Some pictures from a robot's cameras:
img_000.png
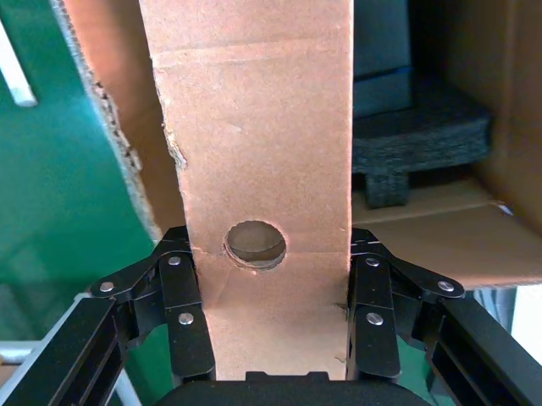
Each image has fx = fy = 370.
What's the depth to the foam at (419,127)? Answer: 379 mm
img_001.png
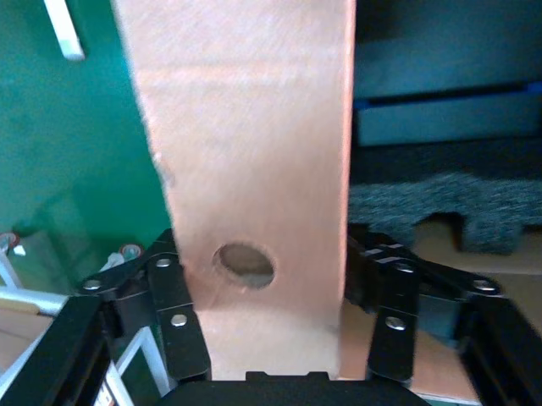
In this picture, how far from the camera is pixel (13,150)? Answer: 942 mm
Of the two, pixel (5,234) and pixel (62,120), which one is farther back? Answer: pixel (5,234)
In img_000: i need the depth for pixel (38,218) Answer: 952 mm
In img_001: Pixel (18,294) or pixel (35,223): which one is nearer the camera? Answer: pixel (18,294)
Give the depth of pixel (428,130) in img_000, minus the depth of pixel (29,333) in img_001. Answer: -476 mm
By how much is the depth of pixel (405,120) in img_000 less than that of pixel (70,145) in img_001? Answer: 497 mm
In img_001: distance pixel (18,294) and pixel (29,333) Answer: 115 mm
